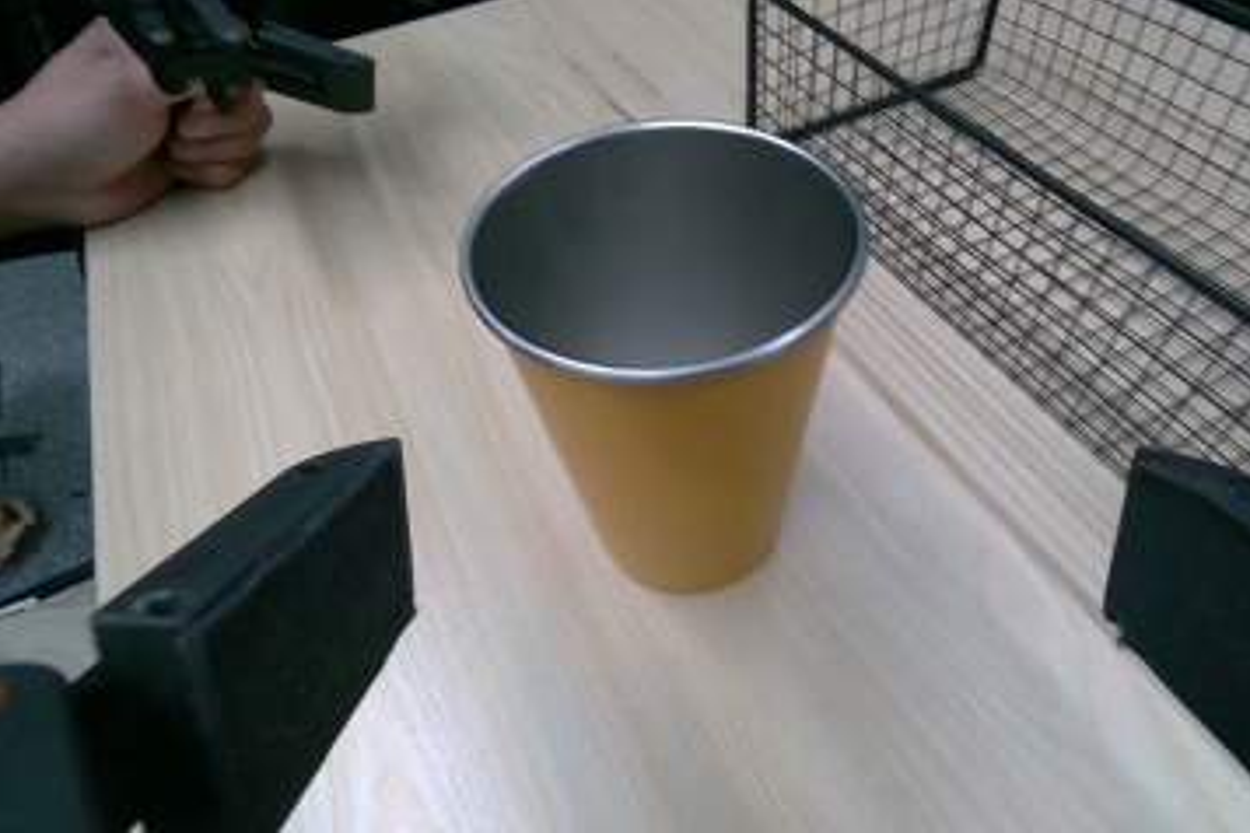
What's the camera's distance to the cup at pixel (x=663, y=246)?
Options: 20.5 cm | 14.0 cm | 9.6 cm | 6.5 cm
20.5 cm
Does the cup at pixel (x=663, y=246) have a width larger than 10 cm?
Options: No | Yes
No
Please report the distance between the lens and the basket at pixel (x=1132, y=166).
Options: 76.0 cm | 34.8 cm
34.8 cm
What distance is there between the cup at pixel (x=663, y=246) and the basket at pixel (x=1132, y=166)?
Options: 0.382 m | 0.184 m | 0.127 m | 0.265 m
0.265 m
